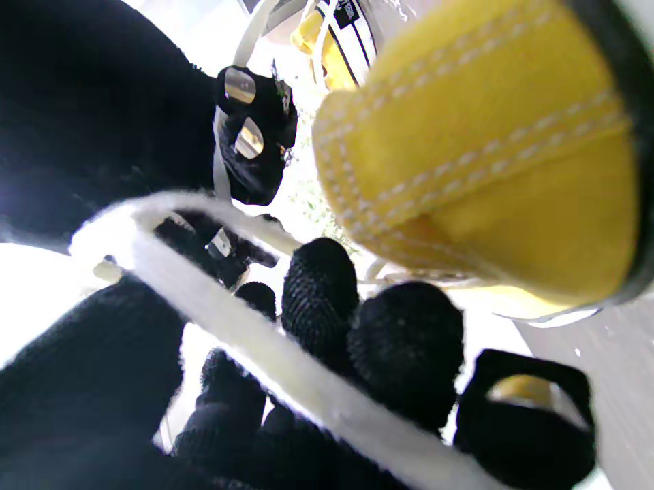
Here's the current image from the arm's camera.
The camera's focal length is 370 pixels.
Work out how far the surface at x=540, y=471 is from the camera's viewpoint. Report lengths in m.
roughly 0.077 m

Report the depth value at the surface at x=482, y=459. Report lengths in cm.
roughly 8.0 cm

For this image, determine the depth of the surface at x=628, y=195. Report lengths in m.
roughly 0.047 m

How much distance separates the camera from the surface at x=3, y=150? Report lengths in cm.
roughly 11.1 cm

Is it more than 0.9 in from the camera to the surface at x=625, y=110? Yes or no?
yes

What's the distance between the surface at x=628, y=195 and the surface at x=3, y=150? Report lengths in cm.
roughly 15.5 cm

